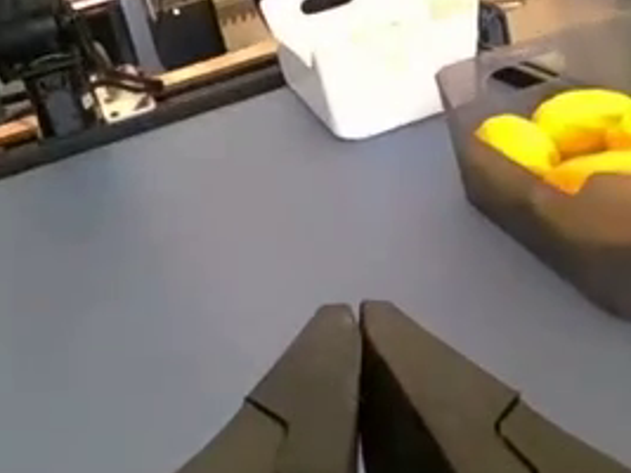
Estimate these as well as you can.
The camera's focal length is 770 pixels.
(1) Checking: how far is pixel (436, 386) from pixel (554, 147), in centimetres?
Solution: 40.5cm
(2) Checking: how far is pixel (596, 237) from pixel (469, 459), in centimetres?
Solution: 32.5cm
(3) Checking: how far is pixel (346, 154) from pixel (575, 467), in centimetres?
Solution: 55.0cm
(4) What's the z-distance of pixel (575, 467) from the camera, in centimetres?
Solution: 6.2cm
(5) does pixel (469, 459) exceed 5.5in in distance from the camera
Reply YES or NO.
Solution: NO
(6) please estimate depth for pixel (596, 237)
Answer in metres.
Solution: 0.365m
